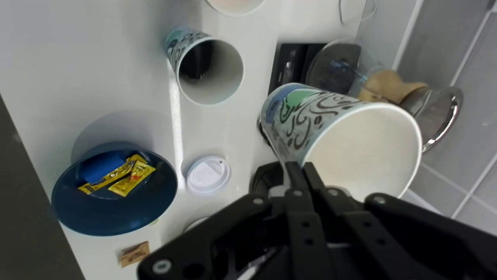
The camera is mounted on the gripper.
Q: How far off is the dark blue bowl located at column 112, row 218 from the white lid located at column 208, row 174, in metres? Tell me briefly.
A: About 0.194 m apart.
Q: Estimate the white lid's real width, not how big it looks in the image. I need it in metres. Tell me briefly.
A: Around 0.092 m across.
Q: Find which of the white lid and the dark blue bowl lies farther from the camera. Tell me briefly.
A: the white lid
